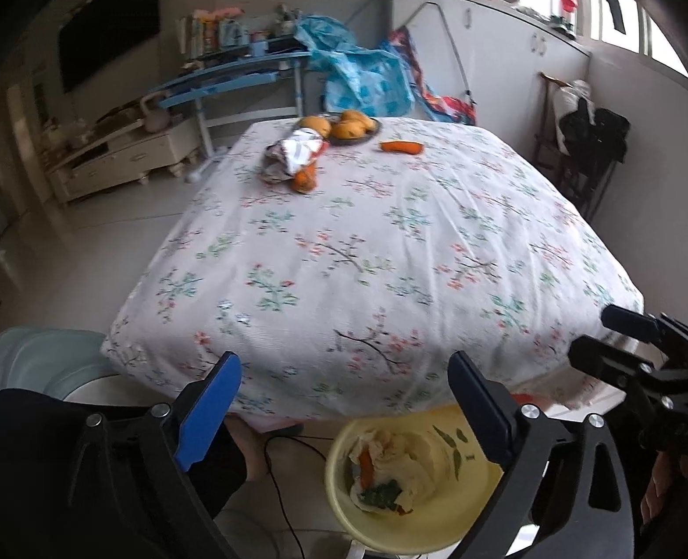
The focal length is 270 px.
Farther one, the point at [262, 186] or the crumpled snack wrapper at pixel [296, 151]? The point at [262, 186].
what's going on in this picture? a gripper camera looks across a table with a flowery cover, with some food and a shiny wrapper at the far end and a bin on the floor below.
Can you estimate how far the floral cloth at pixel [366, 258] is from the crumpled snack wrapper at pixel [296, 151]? 0.136 meters.
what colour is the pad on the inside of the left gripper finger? the pad is blue.
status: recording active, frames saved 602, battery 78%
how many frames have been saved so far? 602 frames have been saved.
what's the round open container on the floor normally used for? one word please trash
